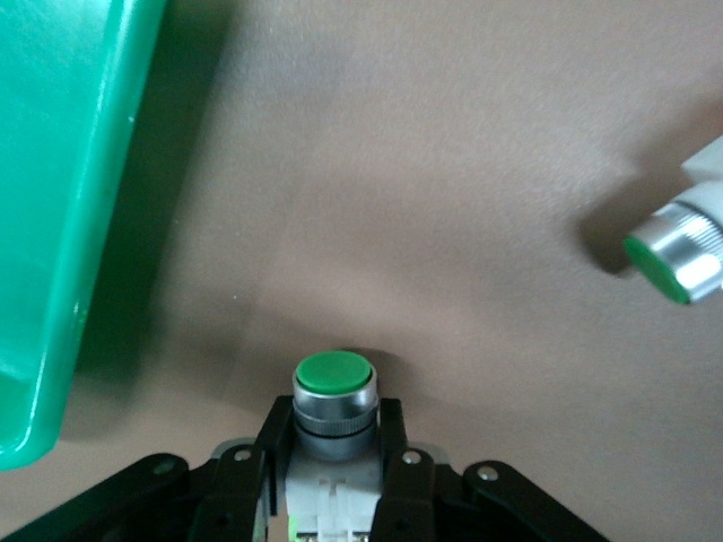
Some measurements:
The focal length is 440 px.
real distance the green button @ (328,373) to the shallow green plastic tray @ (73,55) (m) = 0.12
